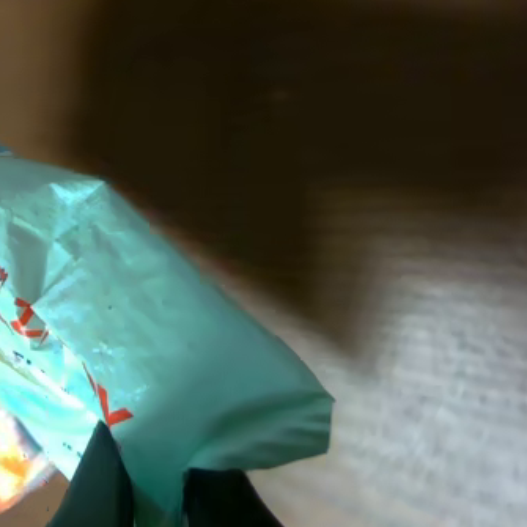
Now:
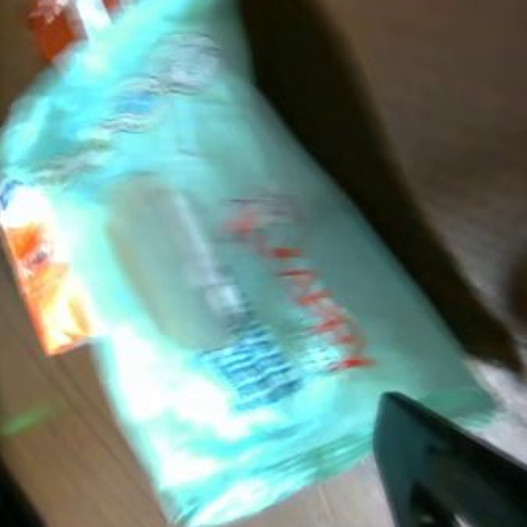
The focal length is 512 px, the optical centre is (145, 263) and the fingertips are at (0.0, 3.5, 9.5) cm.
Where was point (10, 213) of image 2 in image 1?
out of view
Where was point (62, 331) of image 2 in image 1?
[7, 484]
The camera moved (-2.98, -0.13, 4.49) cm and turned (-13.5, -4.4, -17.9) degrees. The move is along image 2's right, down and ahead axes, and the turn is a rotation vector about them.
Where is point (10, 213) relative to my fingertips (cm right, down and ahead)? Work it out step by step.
Match in image 1: out of view, so can't triangulate
Depth by eye ≈ 19.6 cm
Right of the camera = (x - centre x) · depth / focal length = (10 - 145) · 19.6 / 512 = -5.2 cm
Down from the camera = (y - centre y) · depth / focal length = (213 - 263) · 19.6 / 512 = -1.9 cm
From the fingertips = (right, down, depth) - fingertips = (-5.2, -1.9, 19.6) - (0.0, 3.5, 9.5) = (-5.2, -5.4, 10.1) cm
Between the fingers? no
